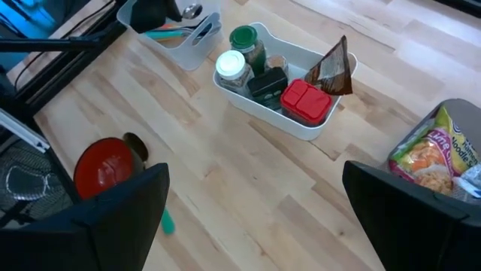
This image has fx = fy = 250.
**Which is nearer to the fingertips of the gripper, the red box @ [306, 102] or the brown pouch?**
red box

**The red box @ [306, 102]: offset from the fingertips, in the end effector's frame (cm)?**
right 8.3, then down 2.3, then forward 24.0

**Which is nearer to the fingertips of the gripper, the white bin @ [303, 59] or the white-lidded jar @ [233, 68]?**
white-lidded jar

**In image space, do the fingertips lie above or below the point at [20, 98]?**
below

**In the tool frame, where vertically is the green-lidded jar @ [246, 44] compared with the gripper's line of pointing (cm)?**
up 5.3

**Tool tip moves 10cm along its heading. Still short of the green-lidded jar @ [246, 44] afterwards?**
yes

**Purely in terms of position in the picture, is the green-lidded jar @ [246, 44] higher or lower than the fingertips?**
higher

